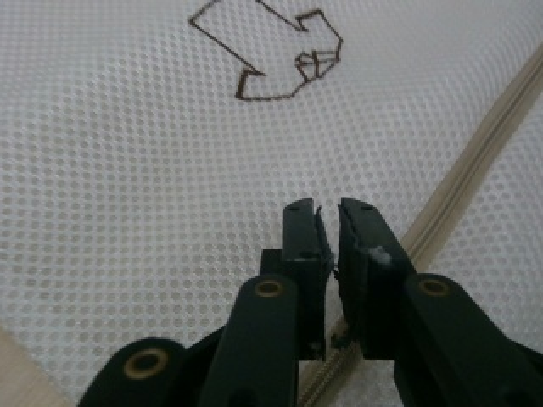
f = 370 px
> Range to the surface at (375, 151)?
Somewhere near 5.0in.
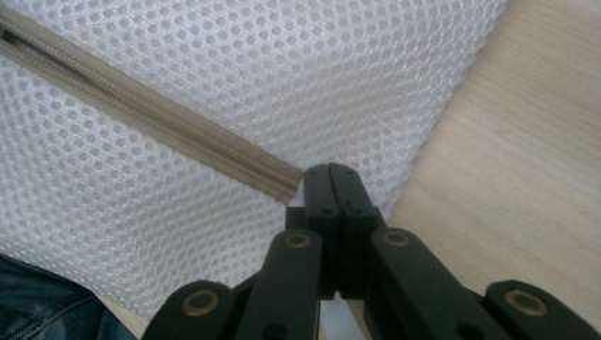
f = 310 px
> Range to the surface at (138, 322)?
Somewhere near 4.9in.
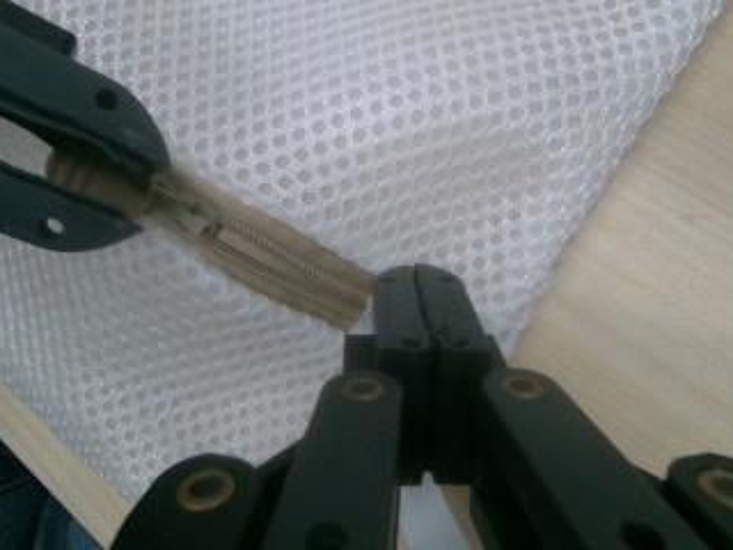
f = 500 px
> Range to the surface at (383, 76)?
Somewhere near 4.5in.
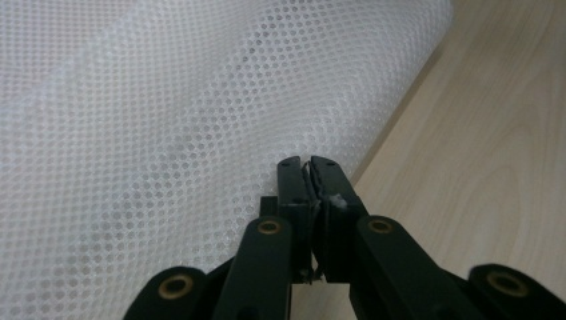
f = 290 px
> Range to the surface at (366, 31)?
Somewhere near 5.7in.
